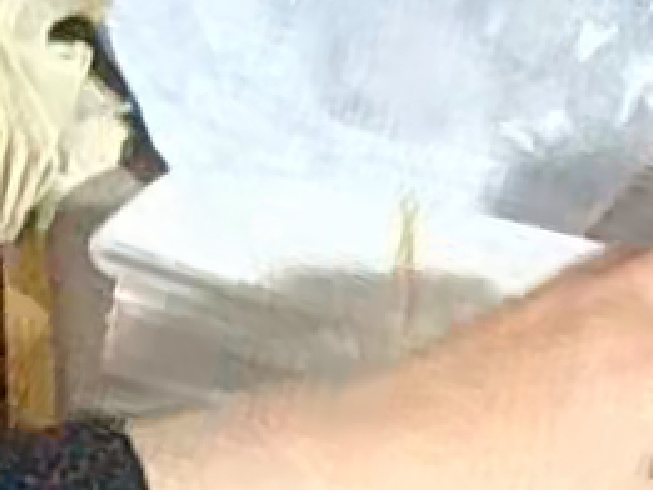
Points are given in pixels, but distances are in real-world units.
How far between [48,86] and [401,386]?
0.260 metres

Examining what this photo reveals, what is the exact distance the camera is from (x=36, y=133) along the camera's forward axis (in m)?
0.574

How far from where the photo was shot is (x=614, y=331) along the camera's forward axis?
37.9cm

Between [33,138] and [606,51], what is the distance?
0.729 ft

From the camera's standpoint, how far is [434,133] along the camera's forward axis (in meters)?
0.646

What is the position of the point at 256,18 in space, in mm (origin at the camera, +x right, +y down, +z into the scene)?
(-28, -91, 670)

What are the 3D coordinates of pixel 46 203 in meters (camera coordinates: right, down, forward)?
(-0.101, -0.015, 0.598)

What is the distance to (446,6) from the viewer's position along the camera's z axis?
2.148 ft

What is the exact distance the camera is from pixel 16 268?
0.598 meters

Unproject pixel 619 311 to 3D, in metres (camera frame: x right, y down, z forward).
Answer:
(0.066, 0.015, 0.385)

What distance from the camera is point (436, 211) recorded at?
63.8 centimetres

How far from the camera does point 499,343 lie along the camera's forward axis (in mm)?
373

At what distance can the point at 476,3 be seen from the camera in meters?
0.650

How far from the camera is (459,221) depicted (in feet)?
2.096
